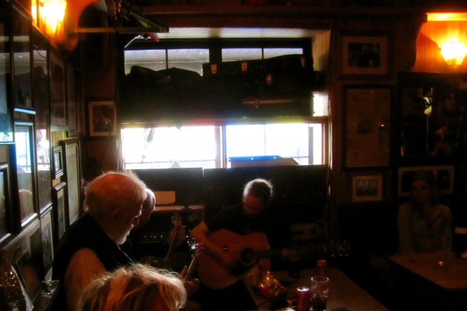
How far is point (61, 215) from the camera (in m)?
2.145
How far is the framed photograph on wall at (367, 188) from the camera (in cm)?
356.8
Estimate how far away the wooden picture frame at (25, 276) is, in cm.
144.8
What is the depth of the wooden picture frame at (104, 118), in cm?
324.8
